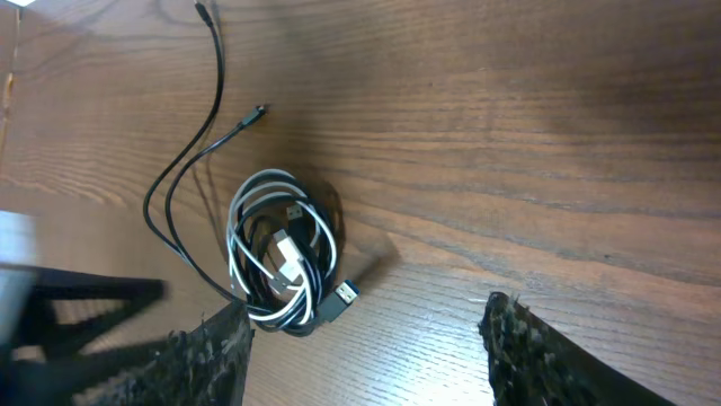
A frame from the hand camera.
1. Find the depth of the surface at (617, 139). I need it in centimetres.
18.9
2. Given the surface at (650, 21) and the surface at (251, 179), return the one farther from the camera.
surface at (251, 179)
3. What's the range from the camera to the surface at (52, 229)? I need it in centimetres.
56.8
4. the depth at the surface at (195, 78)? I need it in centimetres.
39.2
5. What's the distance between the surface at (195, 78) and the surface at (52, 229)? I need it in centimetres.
39.4
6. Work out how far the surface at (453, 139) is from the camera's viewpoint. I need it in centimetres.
23.6
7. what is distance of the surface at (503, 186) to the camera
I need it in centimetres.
21.8
